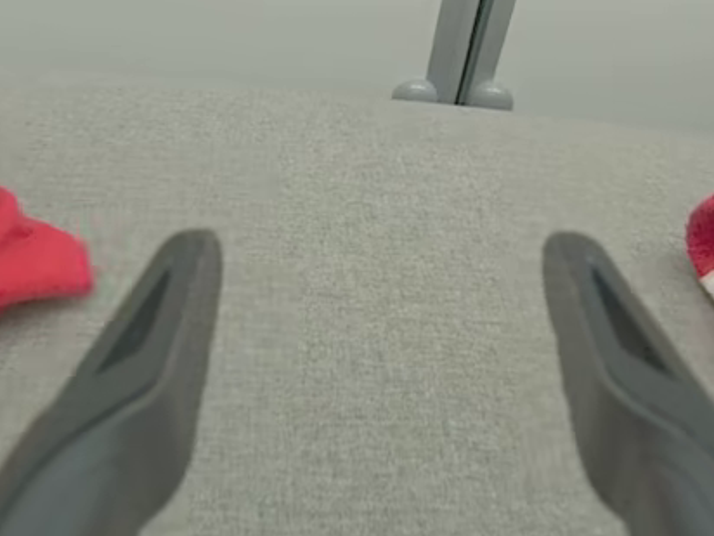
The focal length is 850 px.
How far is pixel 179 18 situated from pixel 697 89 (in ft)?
1.509

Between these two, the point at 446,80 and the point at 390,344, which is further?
the point at 446,80

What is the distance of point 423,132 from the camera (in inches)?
15.62

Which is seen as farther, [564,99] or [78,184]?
[564,99]

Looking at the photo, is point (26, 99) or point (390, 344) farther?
point (26, 99)

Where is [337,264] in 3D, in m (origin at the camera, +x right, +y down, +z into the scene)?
(-0.007, -0.001, 0.295)

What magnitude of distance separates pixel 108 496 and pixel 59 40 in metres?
0.681

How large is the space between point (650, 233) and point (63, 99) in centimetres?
26.2

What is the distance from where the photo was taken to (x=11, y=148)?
0.332 m

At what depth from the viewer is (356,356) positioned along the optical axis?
0.856 ft

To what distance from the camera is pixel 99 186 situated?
1.040ft

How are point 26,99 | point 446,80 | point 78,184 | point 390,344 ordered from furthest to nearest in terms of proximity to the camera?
point 446,80
point 26,99
point 78,184
point 390,344

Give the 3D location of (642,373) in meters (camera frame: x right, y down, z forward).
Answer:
(0.028, 0.011, 0.083)

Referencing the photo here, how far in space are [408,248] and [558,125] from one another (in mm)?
161

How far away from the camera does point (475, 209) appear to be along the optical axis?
335mm

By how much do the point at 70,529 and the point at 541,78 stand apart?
0.715 m

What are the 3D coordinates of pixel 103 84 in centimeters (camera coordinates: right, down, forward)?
(-12.2, -8.8, 40.6)

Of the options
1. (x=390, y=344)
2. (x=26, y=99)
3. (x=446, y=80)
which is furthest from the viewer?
(x=446, y=80)

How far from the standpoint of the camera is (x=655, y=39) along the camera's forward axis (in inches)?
28.05

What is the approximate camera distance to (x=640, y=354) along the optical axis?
8.7 centimetres

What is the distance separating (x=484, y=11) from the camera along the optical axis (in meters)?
0.698

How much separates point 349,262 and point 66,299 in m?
0.093

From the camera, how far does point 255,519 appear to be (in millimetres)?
214
